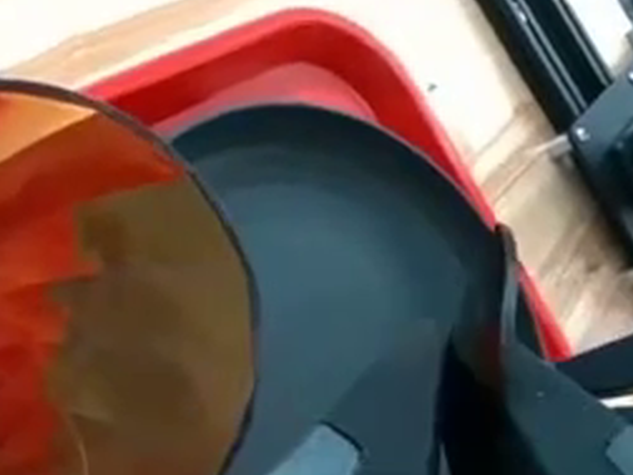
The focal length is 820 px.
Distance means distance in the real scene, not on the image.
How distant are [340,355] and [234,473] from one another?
0.248 ft

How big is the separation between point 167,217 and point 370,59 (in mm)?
275

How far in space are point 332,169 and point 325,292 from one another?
0.193 feet

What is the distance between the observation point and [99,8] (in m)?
0.363

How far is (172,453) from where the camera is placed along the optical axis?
0.172m

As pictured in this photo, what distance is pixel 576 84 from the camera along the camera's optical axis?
1.889ft

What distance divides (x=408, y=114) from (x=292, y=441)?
18.7 cm

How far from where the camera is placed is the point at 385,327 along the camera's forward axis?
0.395 metres

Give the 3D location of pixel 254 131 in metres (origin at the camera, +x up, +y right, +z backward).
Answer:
(0.046, -0.026, -0.358)

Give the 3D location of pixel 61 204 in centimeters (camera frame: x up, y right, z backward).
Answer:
(0.7, -5.7, -18.9)

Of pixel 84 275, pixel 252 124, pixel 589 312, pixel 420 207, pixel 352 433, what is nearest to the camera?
pixel 352 433

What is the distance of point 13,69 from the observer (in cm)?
33.2

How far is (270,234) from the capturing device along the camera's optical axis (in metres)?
0.370

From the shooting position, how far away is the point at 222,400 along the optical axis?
0.546 feet

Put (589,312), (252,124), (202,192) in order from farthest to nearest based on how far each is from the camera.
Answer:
(589,312), (252,124), (202,192)

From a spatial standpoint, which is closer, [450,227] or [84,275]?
[84,275]

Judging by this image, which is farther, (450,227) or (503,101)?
(503,101)

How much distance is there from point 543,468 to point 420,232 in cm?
34.5

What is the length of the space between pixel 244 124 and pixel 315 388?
4.71 inches

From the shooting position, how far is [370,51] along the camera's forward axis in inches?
16.86

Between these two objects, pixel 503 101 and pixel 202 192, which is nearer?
pixel 202 192

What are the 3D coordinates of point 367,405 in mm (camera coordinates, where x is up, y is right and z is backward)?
(-16, 5, -78)

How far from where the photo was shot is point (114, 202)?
0.596 ft
